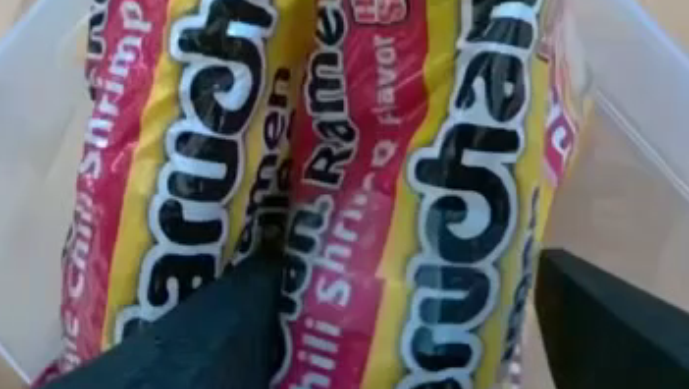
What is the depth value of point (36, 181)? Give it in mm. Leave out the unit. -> 215
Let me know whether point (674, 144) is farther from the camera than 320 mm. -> No
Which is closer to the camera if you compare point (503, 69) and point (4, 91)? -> point (503, 69)
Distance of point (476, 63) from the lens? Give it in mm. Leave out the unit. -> 86
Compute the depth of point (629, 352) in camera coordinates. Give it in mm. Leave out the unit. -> 76
